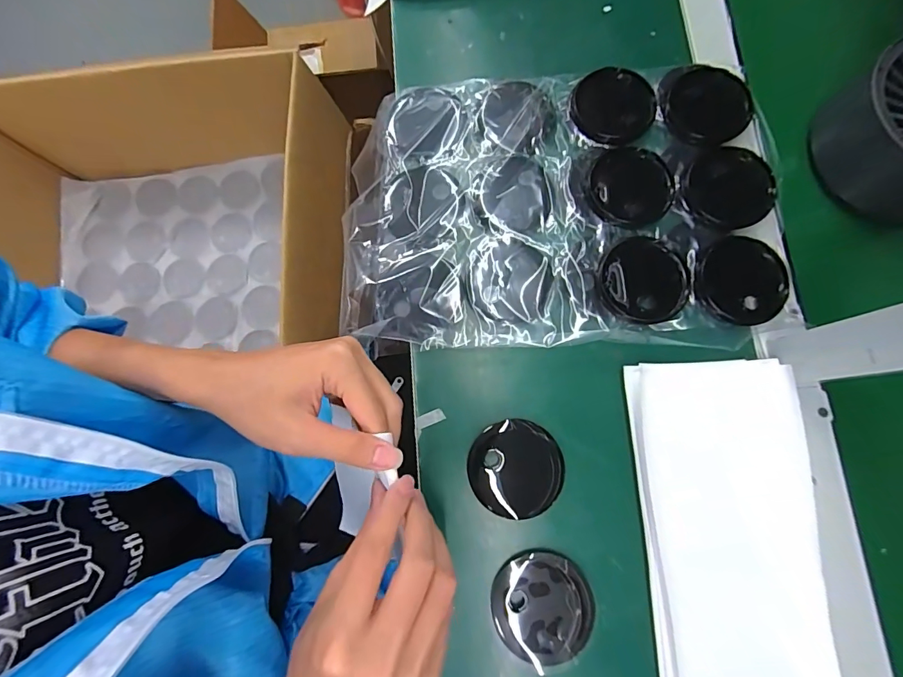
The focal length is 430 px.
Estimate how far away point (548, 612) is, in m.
0.33
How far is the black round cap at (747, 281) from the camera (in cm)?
36.2
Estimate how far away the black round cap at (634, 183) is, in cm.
38.5
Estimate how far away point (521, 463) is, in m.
0.35
